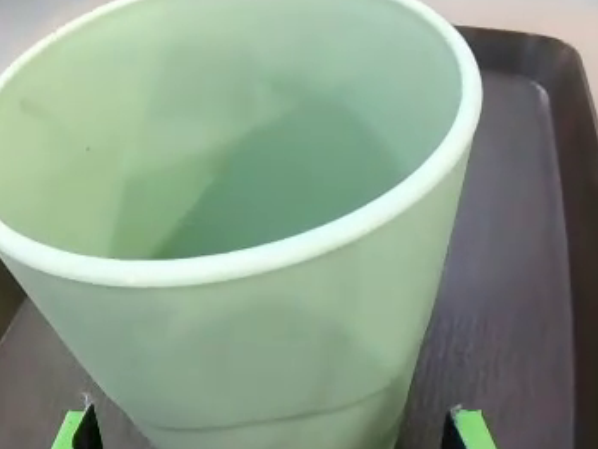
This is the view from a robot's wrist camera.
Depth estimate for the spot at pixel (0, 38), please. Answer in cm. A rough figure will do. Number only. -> 261
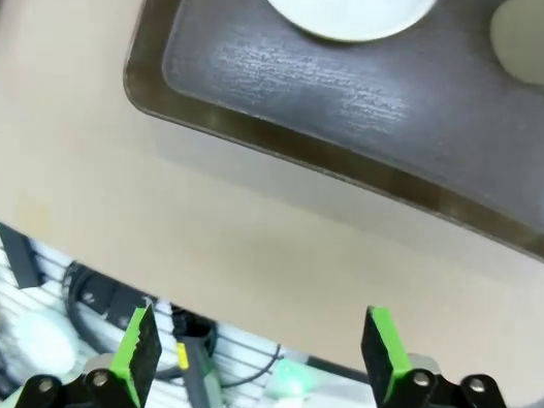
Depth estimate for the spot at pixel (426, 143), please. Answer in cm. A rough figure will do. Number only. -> 26
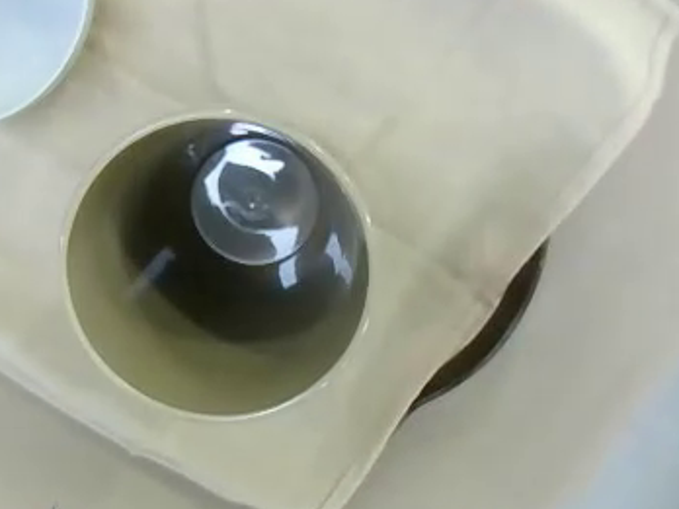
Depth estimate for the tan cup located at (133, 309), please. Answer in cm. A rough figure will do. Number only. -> 23
